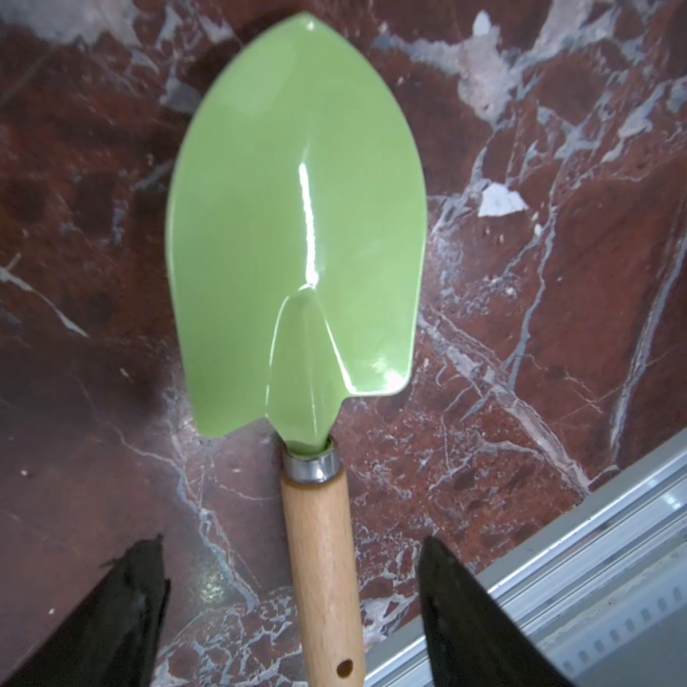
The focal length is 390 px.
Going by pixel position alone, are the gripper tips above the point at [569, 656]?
Yes
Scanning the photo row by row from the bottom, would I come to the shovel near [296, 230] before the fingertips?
No
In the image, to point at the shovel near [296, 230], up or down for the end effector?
Up
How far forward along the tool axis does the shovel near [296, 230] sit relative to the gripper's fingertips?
4 cm
